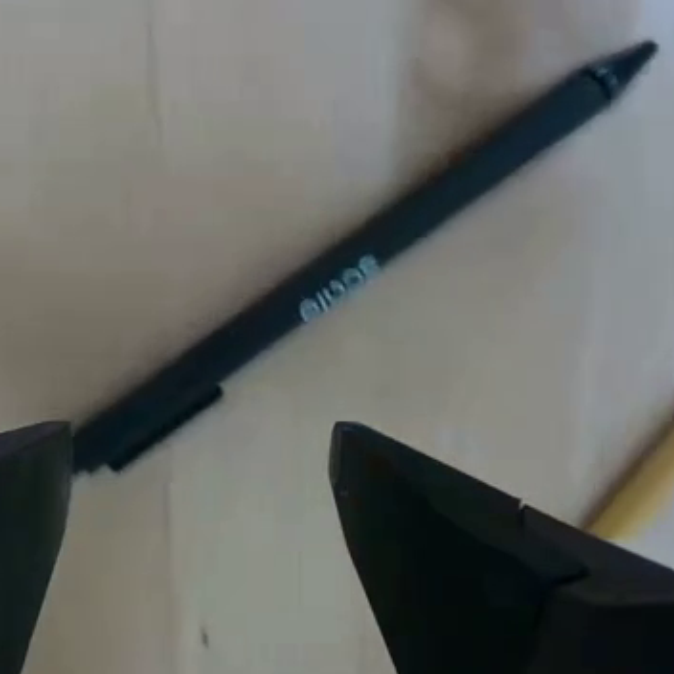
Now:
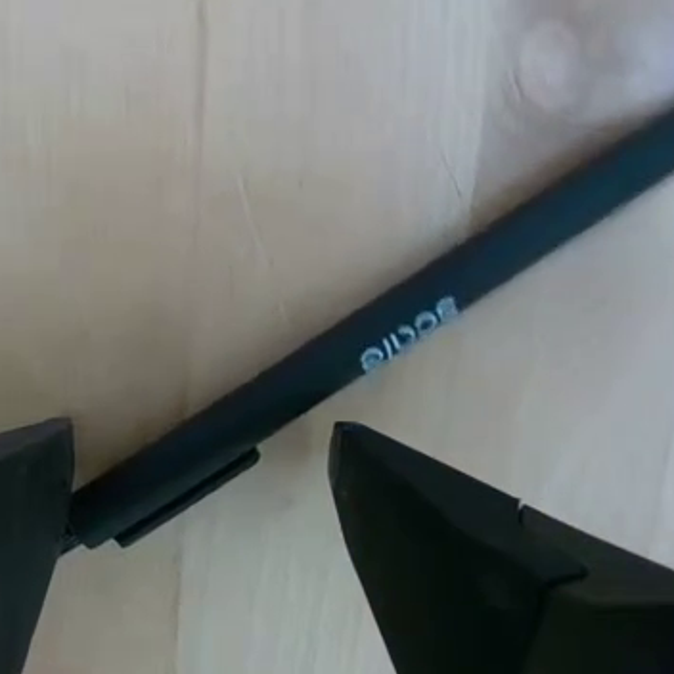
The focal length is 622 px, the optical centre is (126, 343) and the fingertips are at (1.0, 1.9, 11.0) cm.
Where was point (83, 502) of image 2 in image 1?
[84, 438]
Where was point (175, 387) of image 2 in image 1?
[152, 337]
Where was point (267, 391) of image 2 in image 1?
[225, 343]
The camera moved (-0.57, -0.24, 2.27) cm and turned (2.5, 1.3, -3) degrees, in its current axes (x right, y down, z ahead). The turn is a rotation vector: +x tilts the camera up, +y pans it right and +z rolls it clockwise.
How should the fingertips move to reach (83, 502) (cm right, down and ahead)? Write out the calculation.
Match in image 1: (84, 438)
Lens distortion: small
Without the rotation = (84, 438) rotated by (-2.5, -1.3, 3) degrees = (64, 463)
Parallax in y = 463 − 502 = -39 px
Pixels from centre = 463 − 343 = 120 px
Depth = (focal length × move down − pixels from centre × move ahead) / parallax = (622 × (-0.24) − 120 × 2.27) / (-39) = (-149.28 − 272.4) / (-39) = -421.68 / (-39) = 10.8 cm
Right of the camera = (x − centre x) × depth / focal length = (83 − 126) × 10.8 / 622 = -0.7 cm
Down from the camera = (y − centre y) × depth / focal length = (502 − 343) × 10.8 / 622 = 2.8 cm
Offset = (right, down, depth) − fingertips = (-0.7, 2.8, 10.8) − (1.0, 1.9, 11.0) = (-1.7, 0.9, -0.2) cm
Would closing now pinch that exact spot? yes
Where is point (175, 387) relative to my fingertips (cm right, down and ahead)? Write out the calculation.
Match in image 1: (152, 337)
Lens distortion: small
Without the rotation = (152, 337) rotated by (-2.5, -1.3, 3) degrees = (137, 365)
Parallax in x = 137 − 175 = -38 px
Pixels from centre = 137 − 126 = 11 px
Depth = (focal length × move right − pixels from centre × move ahead) / parallax = (622 × (-0.57) − 11 × 2.27) / (-38) = (-354.54 − 24.97) / (-38) = -379.51 / (-38) = 10.0 cm
Right of the camera = (x − centre x) × depth / focal length = (175 − 126) × 10.0 / 622 = 0.8 cm
Down from the camera = (y − centre y) × depth / focal length = (387 − 343) × 10.0 / 622 = 0.7 cm
Offset = (right, down, depth) − fingertips = (0.8, 0.7, 10.0) − (1.0, 1.9, 11.0) = (-0.2, -1.2, -1.0) cm
Would closing now pinch that exact spot? maybe
